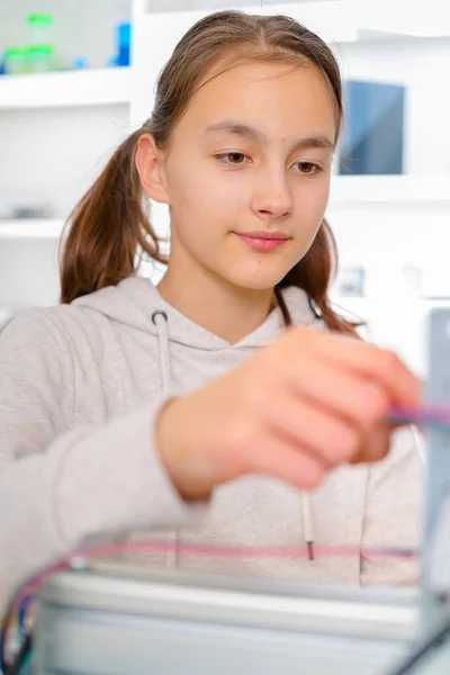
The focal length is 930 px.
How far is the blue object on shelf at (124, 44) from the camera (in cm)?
251.8
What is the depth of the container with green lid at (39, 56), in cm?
260.5
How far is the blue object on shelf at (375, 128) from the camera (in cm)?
225.0
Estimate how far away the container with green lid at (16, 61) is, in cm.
262.1
